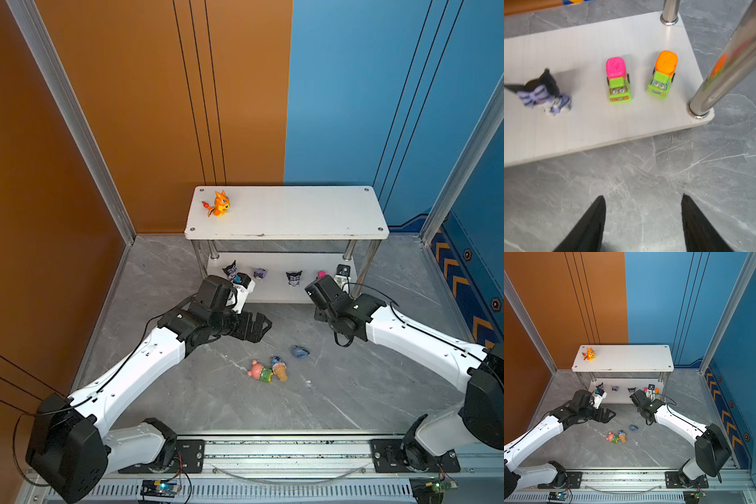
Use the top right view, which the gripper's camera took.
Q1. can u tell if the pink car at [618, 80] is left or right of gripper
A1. left

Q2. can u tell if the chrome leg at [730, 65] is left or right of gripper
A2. right

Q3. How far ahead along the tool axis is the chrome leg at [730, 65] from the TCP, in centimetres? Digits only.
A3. 5.0

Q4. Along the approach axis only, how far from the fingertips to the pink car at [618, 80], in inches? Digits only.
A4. 4.6

